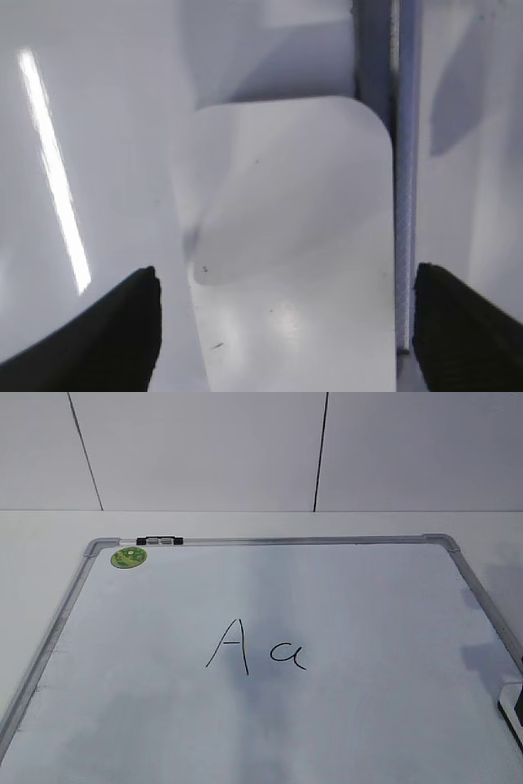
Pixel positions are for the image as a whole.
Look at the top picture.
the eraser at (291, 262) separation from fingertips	1.1 centimetres
